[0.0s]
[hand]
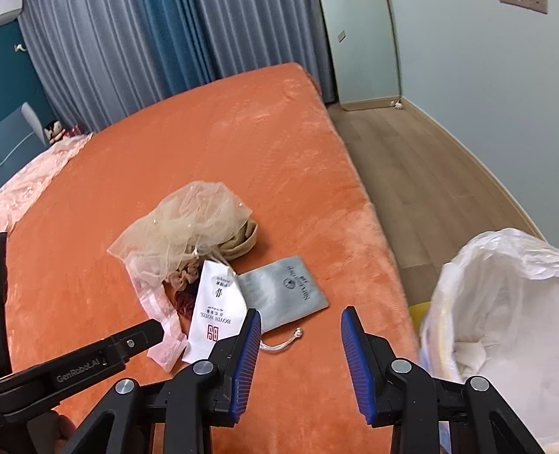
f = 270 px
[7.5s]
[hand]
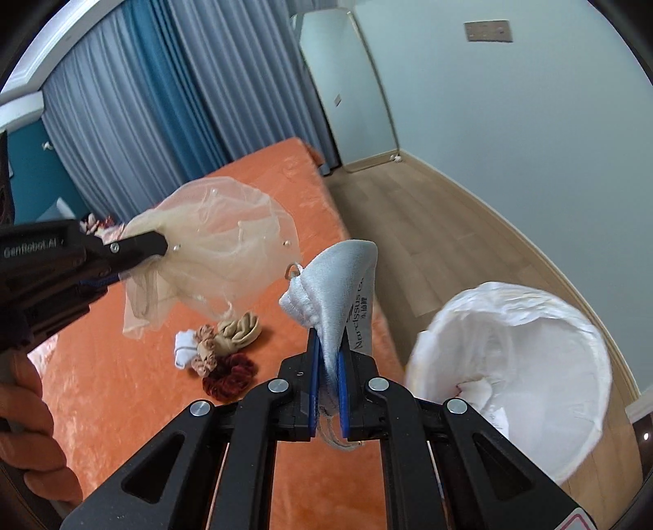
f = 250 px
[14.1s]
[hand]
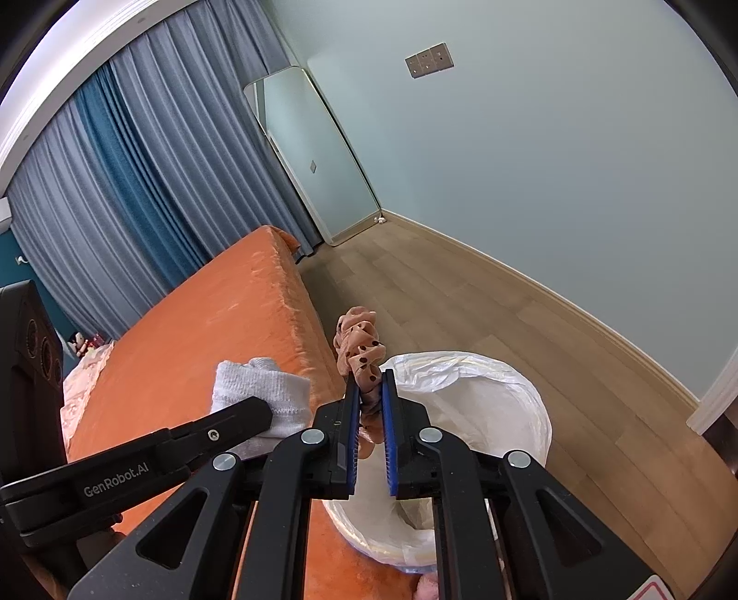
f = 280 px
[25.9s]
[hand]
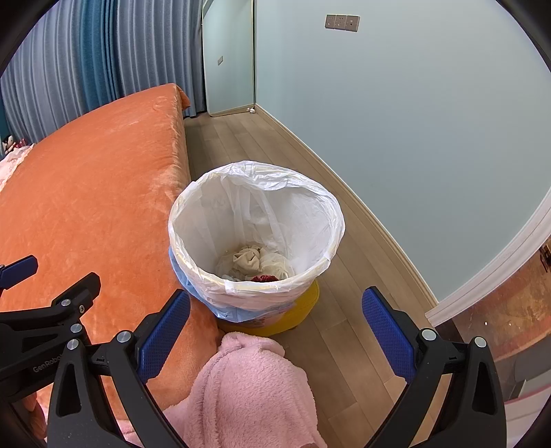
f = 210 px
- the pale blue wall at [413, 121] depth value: 598 millimetres.
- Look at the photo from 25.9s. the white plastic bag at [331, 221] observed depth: 313 millimetres.
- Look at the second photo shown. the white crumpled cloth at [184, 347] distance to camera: 342 millimetres.
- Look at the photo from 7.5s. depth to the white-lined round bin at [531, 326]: 247 millimetres.
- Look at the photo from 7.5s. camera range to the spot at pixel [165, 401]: 318 millimetres.
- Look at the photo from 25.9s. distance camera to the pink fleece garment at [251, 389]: 171 millimetres.
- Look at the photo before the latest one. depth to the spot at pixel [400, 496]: 66 millimetres.
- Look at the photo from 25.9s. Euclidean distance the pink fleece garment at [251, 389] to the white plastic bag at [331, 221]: 249 millimetres.
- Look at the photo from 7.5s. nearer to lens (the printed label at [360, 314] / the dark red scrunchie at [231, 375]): The printed label.
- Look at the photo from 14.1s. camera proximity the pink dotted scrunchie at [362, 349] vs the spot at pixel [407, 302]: The pink dotted scrunchie at [362, 349].
